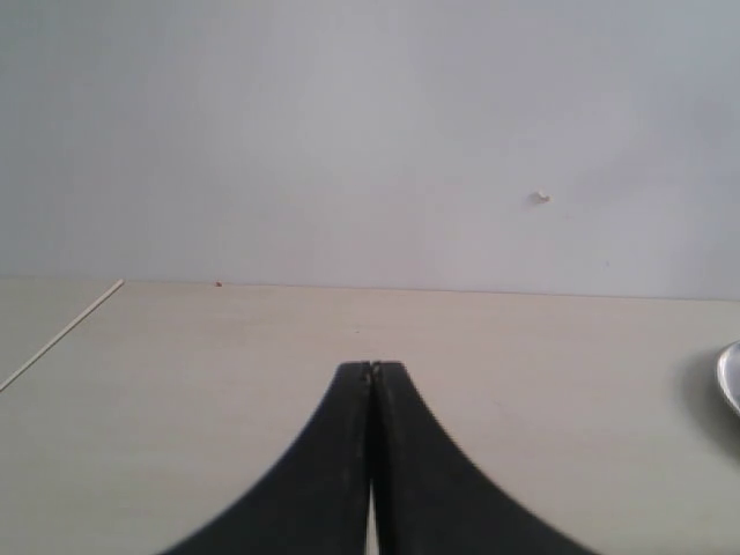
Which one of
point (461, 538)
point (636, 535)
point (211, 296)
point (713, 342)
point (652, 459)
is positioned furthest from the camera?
point (211, 296)

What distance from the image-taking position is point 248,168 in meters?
0.642

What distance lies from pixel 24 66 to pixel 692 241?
0.752 m

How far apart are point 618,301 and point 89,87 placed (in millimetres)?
641

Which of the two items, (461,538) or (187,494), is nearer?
(461,538)

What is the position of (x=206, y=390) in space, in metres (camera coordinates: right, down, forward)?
(-0.146, 0.125, 0.517)

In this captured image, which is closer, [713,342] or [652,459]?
[652,459]

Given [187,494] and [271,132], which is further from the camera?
[271,132]

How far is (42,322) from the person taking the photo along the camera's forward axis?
2.096 feet

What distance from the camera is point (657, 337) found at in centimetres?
60.4

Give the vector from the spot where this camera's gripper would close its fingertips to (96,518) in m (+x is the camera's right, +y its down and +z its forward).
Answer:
(-0.183, 0.147, 0.265)

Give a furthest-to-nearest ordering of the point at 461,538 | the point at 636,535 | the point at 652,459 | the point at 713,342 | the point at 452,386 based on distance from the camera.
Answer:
the point at 713,342 → the point at 452,386 → the point at 652,459 → the point at 636,535 → the point at 461,538

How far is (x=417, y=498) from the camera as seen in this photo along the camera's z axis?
0.069 meters

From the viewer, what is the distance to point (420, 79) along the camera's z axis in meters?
0.582

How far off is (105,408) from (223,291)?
236mm

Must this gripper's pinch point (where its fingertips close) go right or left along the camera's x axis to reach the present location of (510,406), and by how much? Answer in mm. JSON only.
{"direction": "right", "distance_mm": 122}

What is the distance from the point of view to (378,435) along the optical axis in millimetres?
93

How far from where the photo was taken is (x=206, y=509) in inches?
15.39

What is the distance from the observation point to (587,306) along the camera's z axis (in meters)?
0.672

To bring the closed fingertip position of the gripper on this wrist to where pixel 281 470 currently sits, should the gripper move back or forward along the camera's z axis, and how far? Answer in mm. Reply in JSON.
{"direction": "back", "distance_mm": 43}

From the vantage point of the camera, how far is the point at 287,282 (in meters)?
0.716

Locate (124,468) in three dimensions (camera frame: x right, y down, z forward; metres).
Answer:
(-0.181, 0.162, 0.428)

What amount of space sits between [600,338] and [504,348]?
0.107 metres

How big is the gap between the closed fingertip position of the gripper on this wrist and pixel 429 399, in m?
0.402

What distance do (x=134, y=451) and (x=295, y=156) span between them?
1.101ft

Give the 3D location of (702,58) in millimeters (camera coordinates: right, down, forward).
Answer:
(325, -188, 558)

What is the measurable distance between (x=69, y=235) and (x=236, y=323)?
0.248 m
